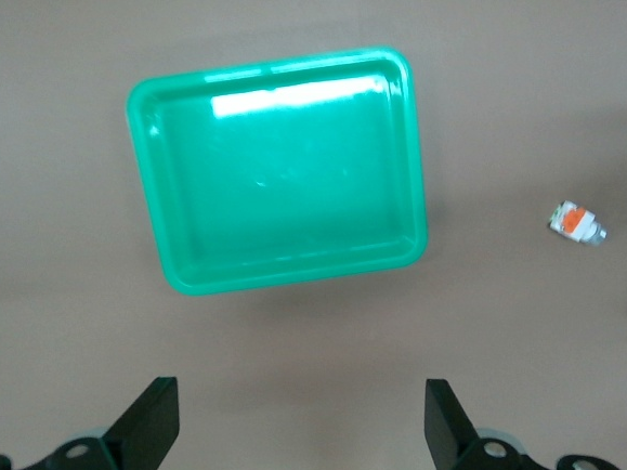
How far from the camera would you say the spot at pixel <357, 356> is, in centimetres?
58.1 centimetres
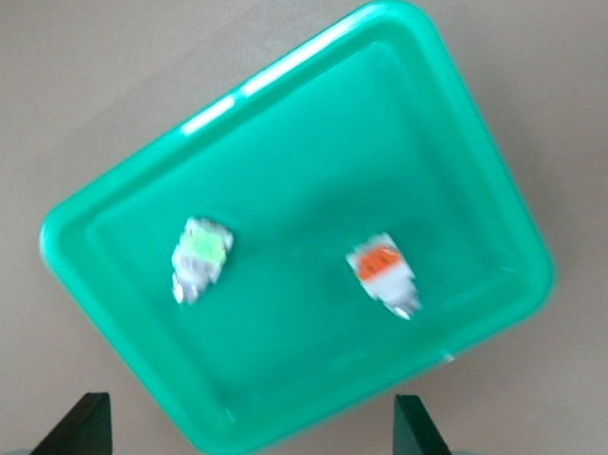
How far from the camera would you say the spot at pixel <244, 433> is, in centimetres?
41.4 centimetres
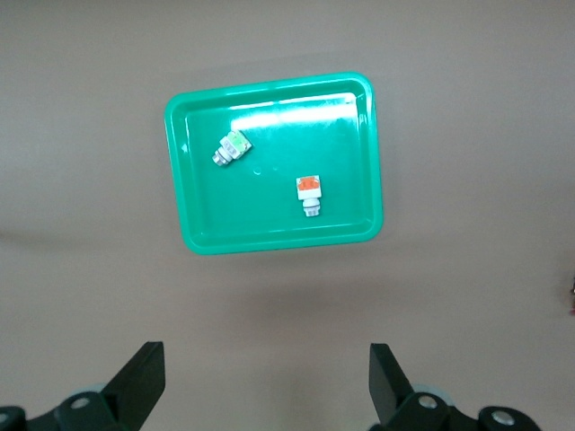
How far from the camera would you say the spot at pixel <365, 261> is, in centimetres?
59.2 centimetres
